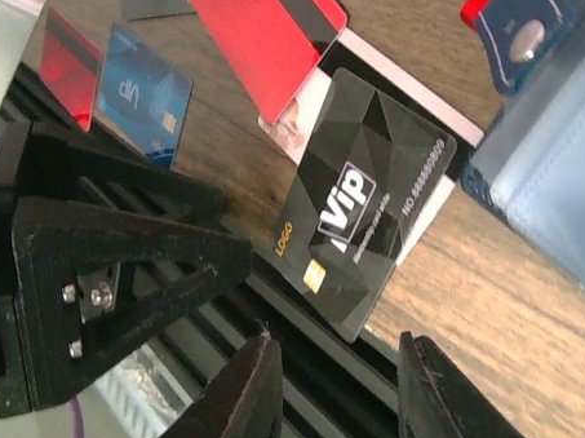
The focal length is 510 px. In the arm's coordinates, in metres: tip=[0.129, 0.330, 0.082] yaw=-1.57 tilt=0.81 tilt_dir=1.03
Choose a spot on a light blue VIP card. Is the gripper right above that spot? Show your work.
Light blue VIP card: at (145, 91)
Going straight down, the gripper lands at: (498, 293)
Error right in the image ≈ -0.194 m
Error up in the image ≈ 0.075 m
Image right, in the arm's axes = (cos(yaw), sin(yaw)) = (cos(-1.57), sin(-1.57)) = (0.001, -1.000)
Image up, in the arm's axes = (-sin(yaw), cos(yaw)) = (1.000, 0.001)
Move = error right × image right + error up × image up = -0.194 × (0.001, -1.000) + 0.075 × (1.000, 0.001) = (0.075, 0.194) m
Goal = tip + move = (0.129, 0.330) + (0.075, 0.194) = (0.204, 0.524) m
Distance to move = √(0.075² + 0.194²) = 0.208 m
Lined up (within 0.02 m)? 0.208 ≥ 0.02, so no
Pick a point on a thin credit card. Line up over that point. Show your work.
Thin credit card: at (274, 26)
Going straight down, the gripper lands at: (498, 293)
Error right in the image ≈ -0.088 m
Error up in the image ≈ 0.090 m
Image right, in the arm's axes = (cos(yaw), sin(yaw)) = (cos(-1.57), sin(-1.57)) = (0.001, -1.000)
Image up, in the arm's axes = (-sin(yaw), cos(yaw)) = (1.000, 0.001)
Move = error right × image right + error up × image up = -0.088 × (0.001, -1.000) + 0.090 × (1.000, 0.001) = (0.090, 0.088) m
Goal = tip + move = (0.129, 0.330) + (0.090, 0.088) = (0.219, 0.418) m
Distance to move = √(0.090² + 0.088²) = 0.126 m
Already lined up (within 0.02 m)? 0.126 ≥ 0.02, so no
